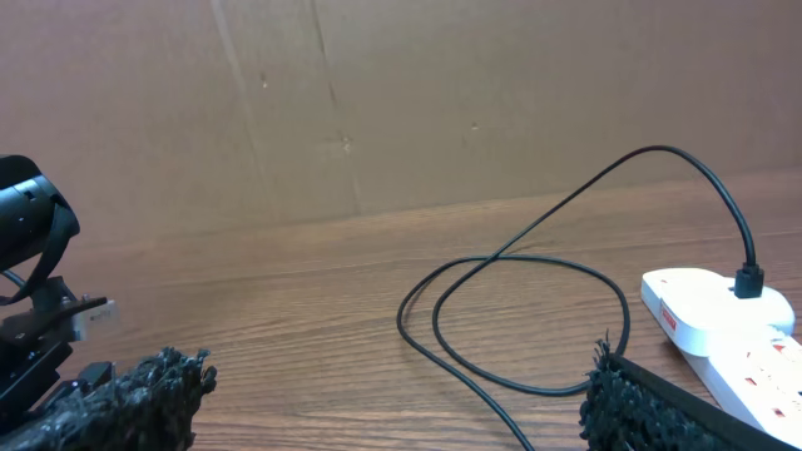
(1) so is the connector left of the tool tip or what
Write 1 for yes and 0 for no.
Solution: 0
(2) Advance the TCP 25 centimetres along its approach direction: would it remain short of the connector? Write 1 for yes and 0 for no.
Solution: 0
